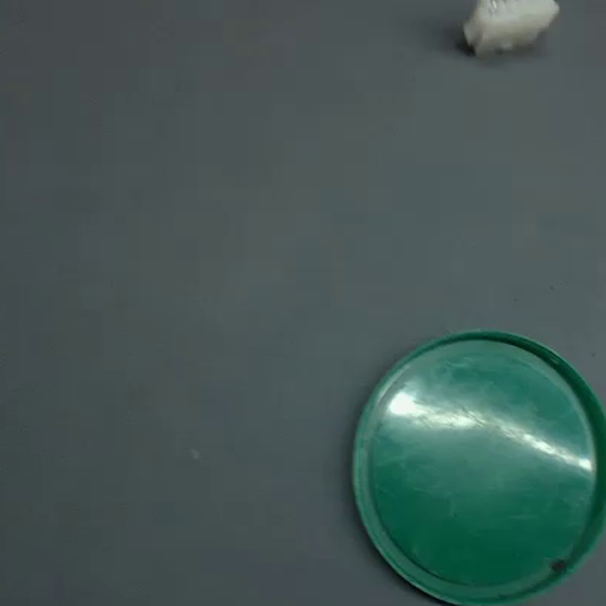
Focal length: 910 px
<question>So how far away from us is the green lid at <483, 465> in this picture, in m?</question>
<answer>Approx. 0.298 metres</answer>
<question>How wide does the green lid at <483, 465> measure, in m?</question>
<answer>Approx. 0.087 metres</answer>
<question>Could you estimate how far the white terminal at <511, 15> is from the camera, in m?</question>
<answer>Approx. 0.304 metres</answer>
